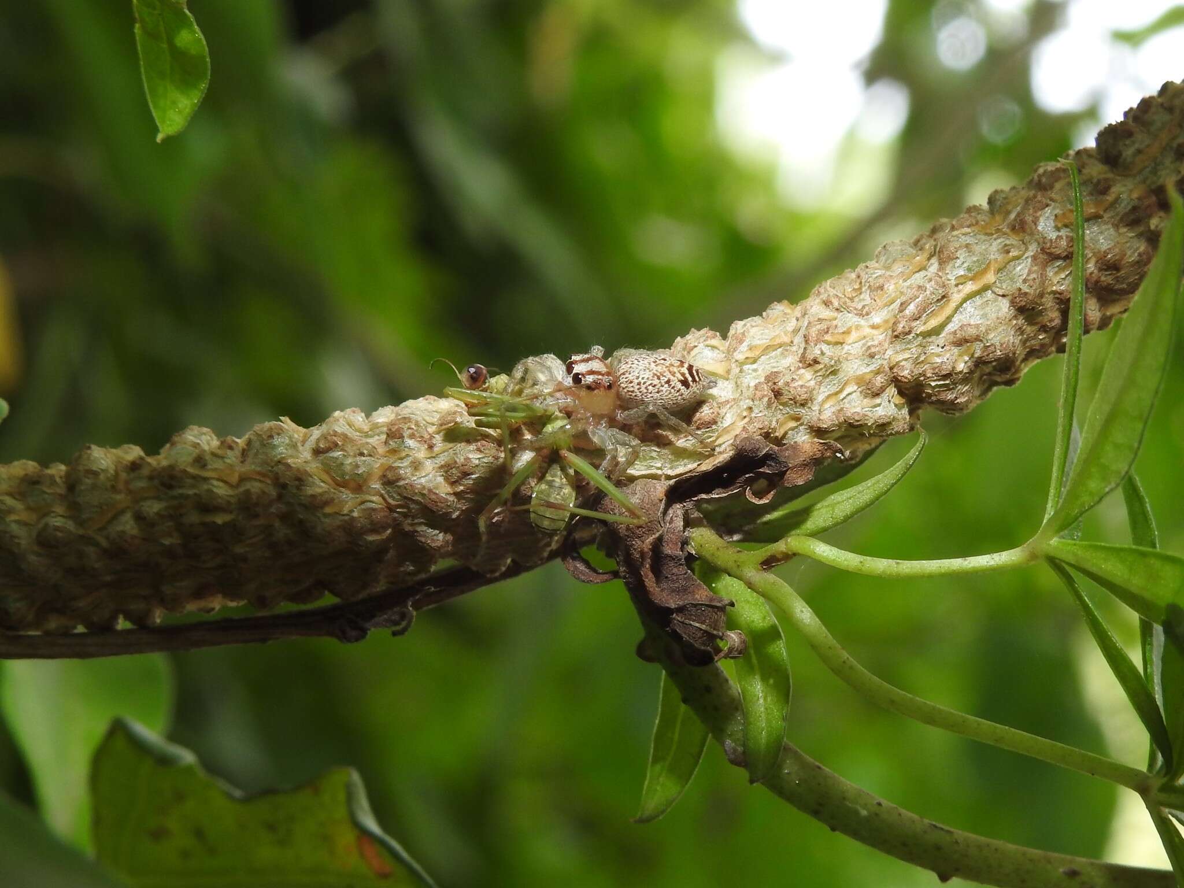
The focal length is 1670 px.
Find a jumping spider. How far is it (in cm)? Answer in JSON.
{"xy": [577, 423], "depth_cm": 11.2}
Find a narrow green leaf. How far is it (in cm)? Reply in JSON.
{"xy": [1069, 344], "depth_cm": 9.7}
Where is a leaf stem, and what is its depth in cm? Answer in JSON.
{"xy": [896, 695], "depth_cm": 9.8}
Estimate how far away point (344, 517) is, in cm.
10.4
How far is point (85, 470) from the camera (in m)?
0.106
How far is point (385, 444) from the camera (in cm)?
10.6
